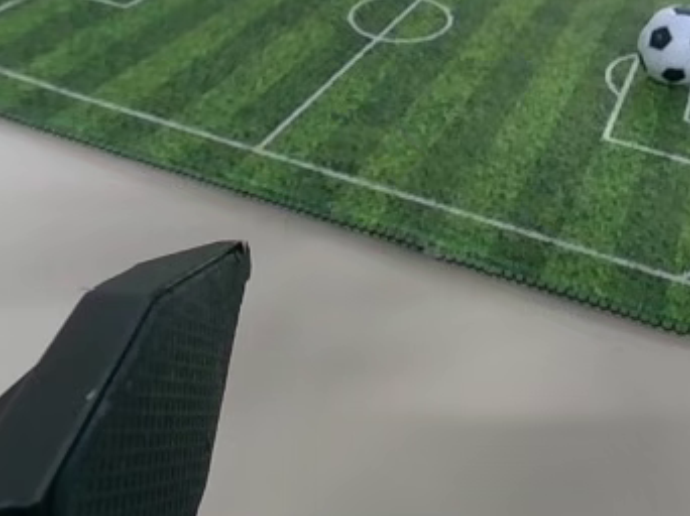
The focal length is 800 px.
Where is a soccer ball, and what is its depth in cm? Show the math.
Pixel: (682, 45)
Opposite edges: (670, 82), (685, 7)
Apparent size = sqrt((685 - 670)^2 + (82 - 7)^2) = 76 px
Real size: about 2.2 cm
Distance = focal length * real size / apparent size = 800 * 2.2 / 76 = 23.2 cm
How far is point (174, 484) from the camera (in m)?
0.08
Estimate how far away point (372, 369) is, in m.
0.14
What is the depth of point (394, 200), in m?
0.18
